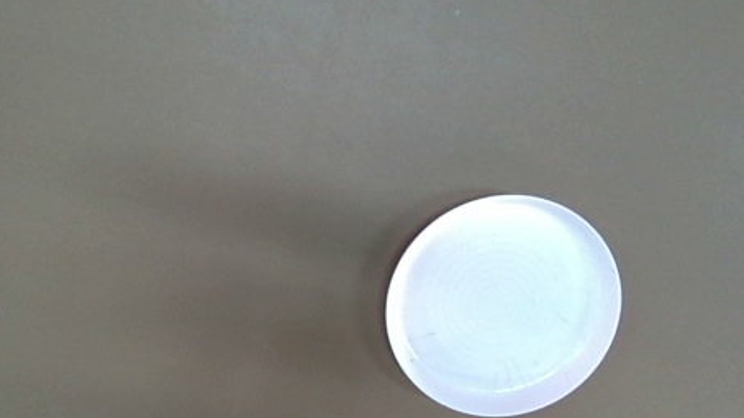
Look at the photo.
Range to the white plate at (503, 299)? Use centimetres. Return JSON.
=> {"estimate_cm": 51.9}
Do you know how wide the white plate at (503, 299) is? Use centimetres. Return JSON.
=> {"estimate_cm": 18.7}
